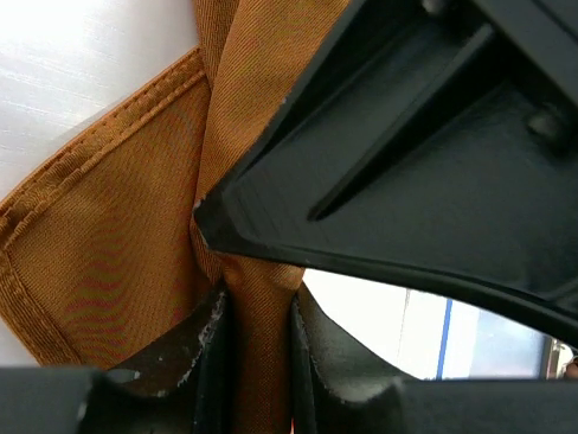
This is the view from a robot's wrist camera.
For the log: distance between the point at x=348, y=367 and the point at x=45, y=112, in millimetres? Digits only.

84

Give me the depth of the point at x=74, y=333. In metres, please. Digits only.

0.114

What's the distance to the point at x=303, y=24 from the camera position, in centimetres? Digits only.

12.8

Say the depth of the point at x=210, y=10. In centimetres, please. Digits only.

13.0

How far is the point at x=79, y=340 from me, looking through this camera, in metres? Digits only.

0.116

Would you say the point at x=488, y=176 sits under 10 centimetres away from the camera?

yep

